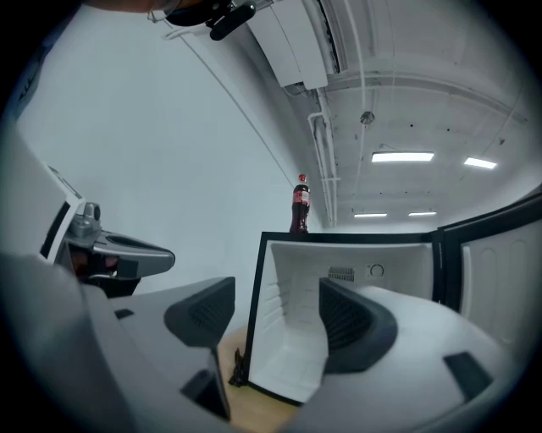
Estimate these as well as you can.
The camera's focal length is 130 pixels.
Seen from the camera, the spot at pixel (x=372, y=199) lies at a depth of 4.177 m.
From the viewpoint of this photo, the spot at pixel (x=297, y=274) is 0.449 m away.
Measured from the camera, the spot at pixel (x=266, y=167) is 1.137 m away.
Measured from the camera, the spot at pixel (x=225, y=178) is 0.711 m away.
